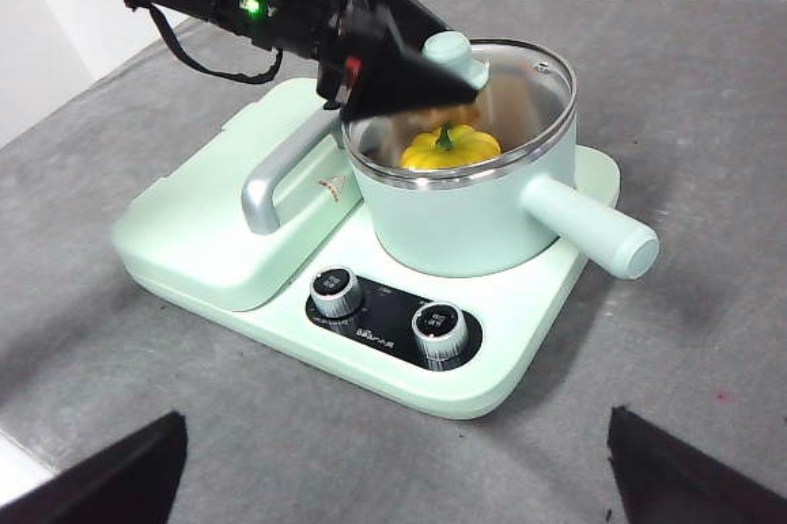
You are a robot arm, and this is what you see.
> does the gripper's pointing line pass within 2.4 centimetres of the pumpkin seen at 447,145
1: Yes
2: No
2
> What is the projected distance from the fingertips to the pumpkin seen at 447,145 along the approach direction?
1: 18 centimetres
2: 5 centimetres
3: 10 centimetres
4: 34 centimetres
4
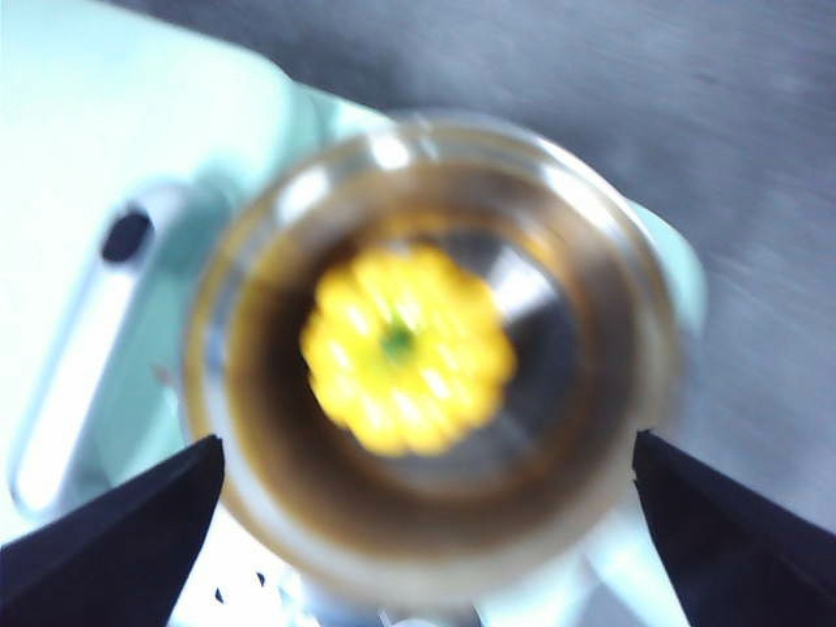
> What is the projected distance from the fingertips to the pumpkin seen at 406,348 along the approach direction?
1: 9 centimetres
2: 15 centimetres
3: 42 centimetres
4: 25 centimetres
1
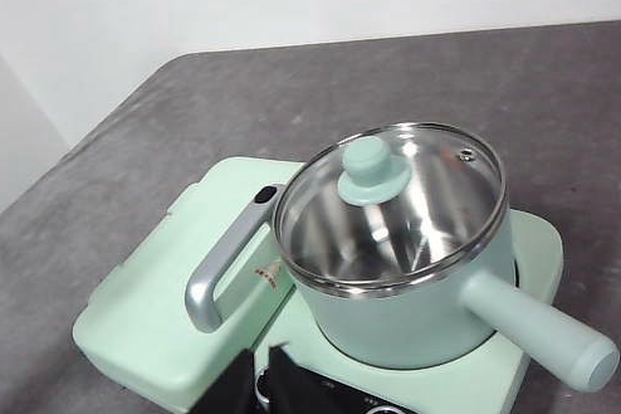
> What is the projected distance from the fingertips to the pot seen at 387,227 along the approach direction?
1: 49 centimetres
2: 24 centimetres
2
